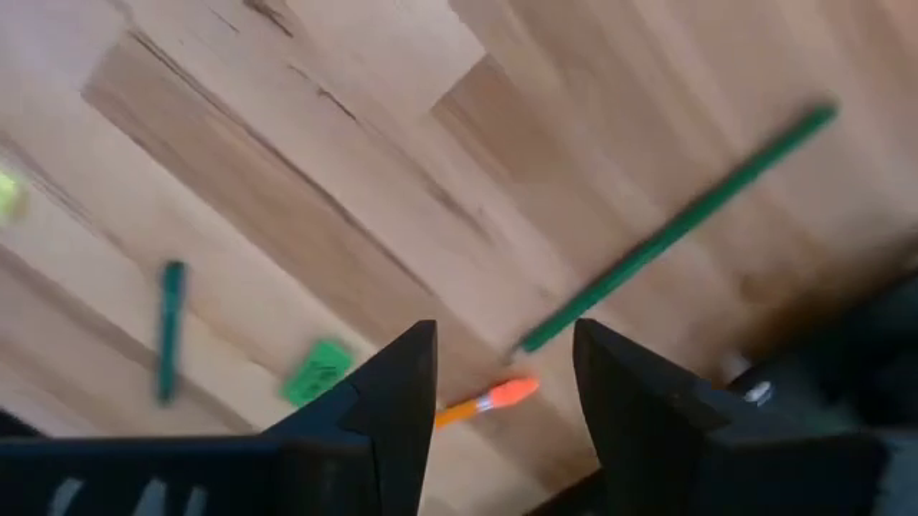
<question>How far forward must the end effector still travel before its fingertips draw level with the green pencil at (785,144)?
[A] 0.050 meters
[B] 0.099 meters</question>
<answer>[B] 0.099 meters</answer>
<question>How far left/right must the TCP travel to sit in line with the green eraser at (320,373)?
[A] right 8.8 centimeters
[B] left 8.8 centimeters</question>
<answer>[B] left 8.8 centimeters</answer>
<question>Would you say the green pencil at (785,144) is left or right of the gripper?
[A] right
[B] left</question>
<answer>[A] right</answer>
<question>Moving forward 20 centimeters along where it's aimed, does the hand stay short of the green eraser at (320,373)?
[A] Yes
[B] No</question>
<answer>[B] No</answer>
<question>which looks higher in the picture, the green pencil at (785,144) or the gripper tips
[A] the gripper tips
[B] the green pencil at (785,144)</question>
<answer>[B] the green pencil at (785,144)</answer>
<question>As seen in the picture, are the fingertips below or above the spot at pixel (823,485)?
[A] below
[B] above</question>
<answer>[B] above</answer>
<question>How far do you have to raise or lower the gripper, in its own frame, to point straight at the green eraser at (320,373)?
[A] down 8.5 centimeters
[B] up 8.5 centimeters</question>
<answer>[A] down 8.5 centimeters</answer>
